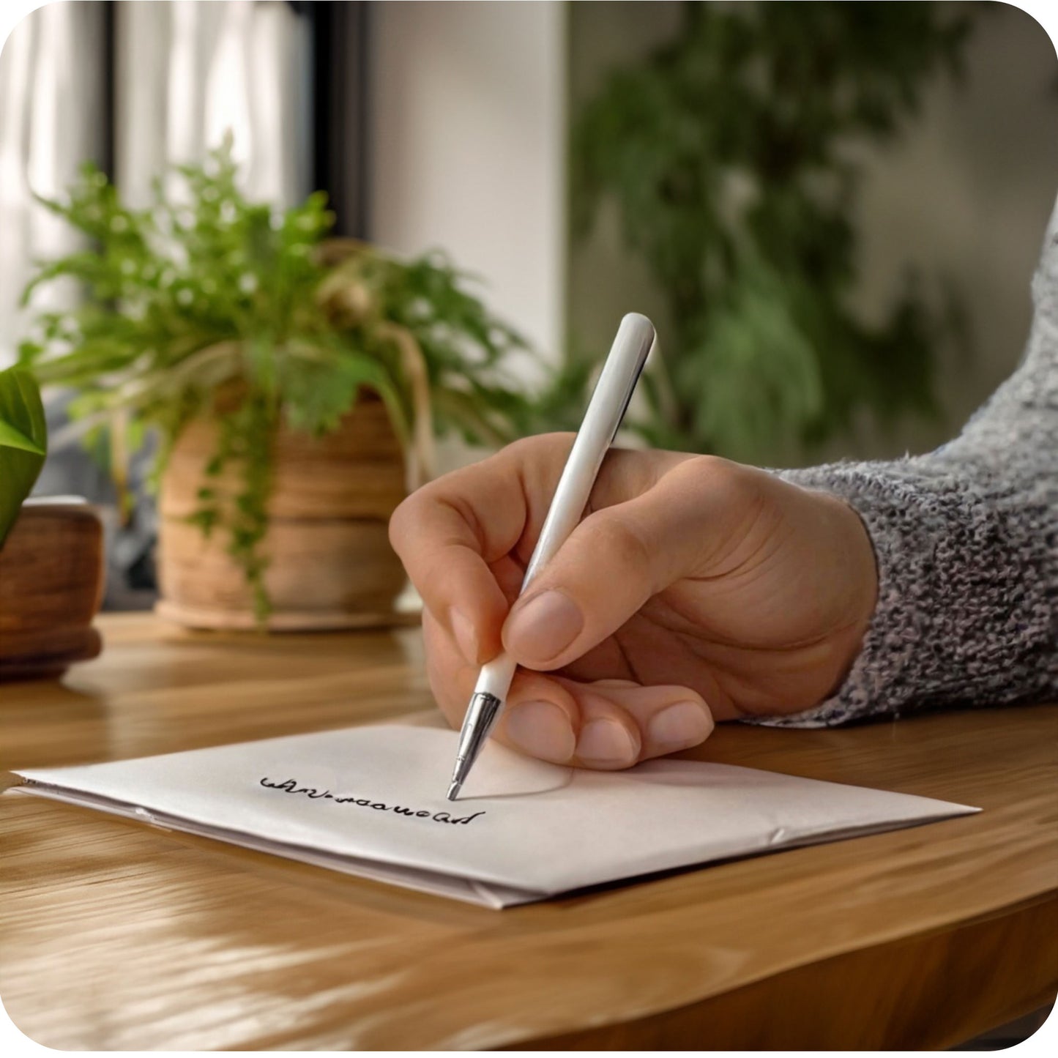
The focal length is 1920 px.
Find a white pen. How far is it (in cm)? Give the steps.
Location: (562, 520)
Opposite edges: (447, 794), (642, 316)
Span in the image = √((642 - 447)² + (794 - 316)²) = 516 px
Physical span ≈ 14.4 cm
Distance = focal length · physical span / span in the image = 1920 · 14.4 / 516 = 53.6 cm
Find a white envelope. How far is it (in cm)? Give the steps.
Location: (491, 813)
Opposite edges: (9, 791), (965, 813)
Span in the image = √((965 - 9)² + (813 - 791)²) = 956 px
Physical span ≈ 23.0 cm
Distance = focal length · physical span / span in the image = 1920 · 23.0 / 956 = 46.2 cm
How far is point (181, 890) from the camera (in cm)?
42.1
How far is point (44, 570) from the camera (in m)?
0.689
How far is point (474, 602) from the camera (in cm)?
51.1
